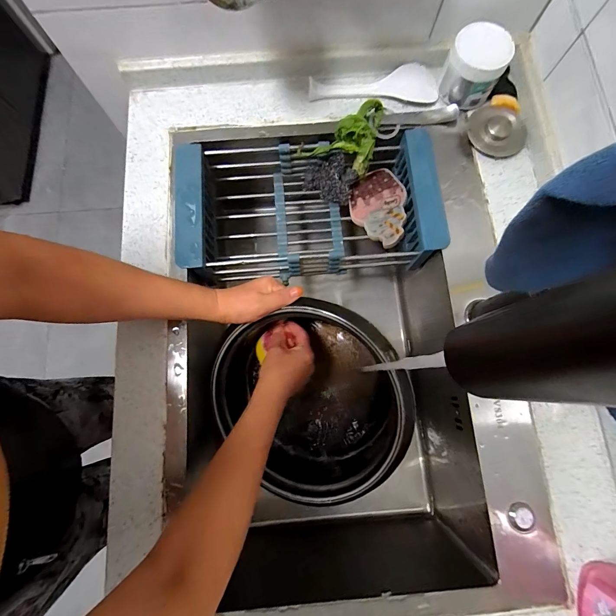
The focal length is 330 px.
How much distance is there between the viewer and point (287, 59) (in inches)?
19.03

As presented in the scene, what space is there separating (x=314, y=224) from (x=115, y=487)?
452mm

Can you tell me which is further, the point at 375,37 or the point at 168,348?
the point at 375,37

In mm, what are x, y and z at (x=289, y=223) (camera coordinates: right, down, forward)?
(-31, -141, 544)

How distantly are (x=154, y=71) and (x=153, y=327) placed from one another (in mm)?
378

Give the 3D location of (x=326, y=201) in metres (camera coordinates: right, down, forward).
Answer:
(0.031, -0.177, 0.540)

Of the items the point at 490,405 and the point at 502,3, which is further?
the point at 502,3

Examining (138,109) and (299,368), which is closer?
(299,368)

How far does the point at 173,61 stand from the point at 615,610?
0.832 meters

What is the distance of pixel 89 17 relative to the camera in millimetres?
416

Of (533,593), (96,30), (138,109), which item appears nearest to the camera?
(533,593)

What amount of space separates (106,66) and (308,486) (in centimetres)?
67.4

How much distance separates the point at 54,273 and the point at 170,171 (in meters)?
0.243

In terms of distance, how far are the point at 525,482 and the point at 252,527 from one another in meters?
0.445

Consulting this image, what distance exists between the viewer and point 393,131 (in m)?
0.493

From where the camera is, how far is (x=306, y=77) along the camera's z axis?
493mm

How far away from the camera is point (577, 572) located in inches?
14.32

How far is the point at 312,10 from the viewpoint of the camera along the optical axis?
0.432 metres

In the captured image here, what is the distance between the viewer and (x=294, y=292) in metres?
0.410

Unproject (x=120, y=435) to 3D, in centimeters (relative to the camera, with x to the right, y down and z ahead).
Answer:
(-22.5, 15.3, 39.0)

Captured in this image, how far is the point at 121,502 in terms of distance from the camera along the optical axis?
1.241 ft

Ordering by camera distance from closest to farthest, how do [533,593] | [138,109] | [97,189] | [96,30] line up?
1. [533,593]
2. [96,30]
3. [138,109]
4. [97,189]

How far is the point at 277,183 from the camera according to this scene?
558 millimetres
